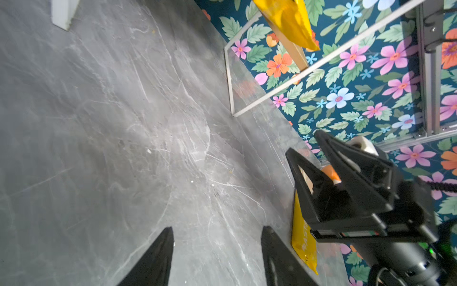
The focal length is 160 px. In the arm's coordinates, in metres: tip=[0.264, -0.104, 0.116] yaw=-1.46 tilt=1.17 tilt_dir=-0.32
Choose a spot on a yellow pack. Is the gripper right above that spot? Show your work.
Yellow pack: pixel (286, 13)
Spot straight below the gripper: (140, 240)
Offset right in the picture ≈ 0.024 m
Offset up in the picture ≈ 0.181 m
Picture right, in the arm's axes = (cos(yaw), sin(yaw)) = (cos(-1.46), sin(-1.46)) = (0.111, -0.994)
Picture up, in the arm's axes = (-sin(yaw), cos(yaw)) = (0.994, 0.111)
Move = offset right · picture right + offset up · picture up = 0.024 · (0.111, -0.994) + 0.181 · (0.994, 0.111) = (0.183, -0.004) m
New position = tip + move = (0.264, -0.104) + (0.183, -0.004) = (0.447, -0.108) m
Length of the move = √(0.183² + (-0.004)²) = 0.183 m
Lined up (within 0.02 m)? 0.183 ≥ 0.02, so no
